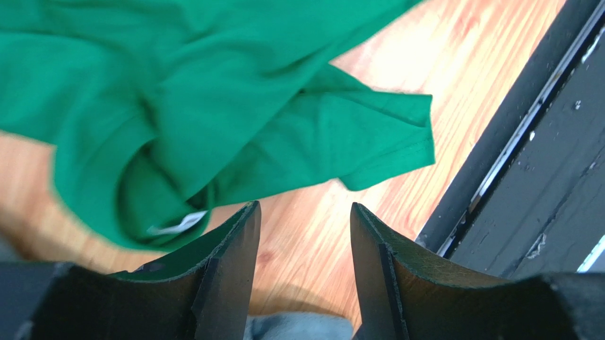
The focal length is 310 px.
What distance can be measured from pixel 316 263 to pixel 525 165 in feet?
0.675

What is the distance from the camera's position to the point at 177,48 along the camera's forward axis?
0.230 meters

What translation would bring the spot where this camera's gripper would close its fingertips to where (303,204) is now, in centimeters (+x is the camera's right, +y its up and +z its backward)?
(-0.2, -0.9, -11.8)

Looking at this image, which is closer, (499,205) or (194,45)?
(194,45)

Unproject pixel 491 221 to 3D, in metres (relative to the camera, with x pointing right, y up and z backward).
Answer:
(0.170, -0.045, -0.281)

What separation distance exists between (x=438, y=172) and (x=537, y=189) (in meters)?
0.094

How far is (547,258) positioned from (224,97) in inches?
12.84

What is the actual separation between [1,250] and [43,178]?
59 mm

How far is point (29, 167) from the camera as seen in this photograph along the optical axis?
24.7 centimetres

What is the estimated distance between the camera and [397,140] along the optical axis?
0.249 metres

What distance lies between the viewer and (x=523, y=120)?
26.6 cm

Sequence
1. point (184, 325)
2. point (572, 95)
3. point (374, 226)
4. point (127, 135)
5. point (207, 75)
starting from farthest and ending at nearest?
point (572, 95), point (207, 75), point (127, 135), point (374, 226), point (184, 325)

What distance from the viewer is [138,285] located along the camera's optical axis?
0.043 metres

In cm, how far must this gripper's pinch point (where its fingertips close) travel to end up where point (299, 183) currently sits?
10.6

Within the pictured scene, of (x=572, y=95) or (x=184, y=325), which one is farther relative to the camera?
(x=572, y=95)

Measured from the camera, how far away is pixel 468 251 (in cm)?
28.6

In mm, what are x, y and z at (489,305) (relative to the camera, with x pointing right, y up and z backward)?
(26, -19, -43)

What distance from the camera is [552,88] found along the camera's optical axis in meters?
0.261

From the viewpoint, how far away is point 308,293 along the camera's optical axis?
28.8 centimetres

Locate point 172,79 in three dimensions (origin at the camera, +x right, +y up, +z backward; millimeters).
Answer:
(-103, 72, -235)

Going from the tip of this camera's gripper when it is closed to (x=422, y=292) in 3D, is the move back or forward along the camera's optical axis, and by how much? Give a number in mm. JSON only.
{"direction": "back", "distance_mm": 89}

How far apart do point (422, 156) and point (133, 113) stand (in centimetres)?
22.5

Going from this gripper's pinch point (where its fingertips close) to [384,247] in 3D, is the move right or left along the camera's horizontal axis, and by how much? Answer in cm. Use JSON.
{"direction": "right", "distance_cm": 2.4}

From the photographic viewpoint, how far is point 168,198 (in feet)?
0.731

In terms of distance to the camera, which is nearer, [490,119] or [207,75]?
[207,75]

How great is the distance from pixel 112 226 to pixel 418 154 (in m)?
0.237

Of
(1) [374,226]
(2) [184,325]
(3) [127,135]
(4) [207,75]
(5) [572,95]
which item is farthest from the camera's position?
(5) [572,95]
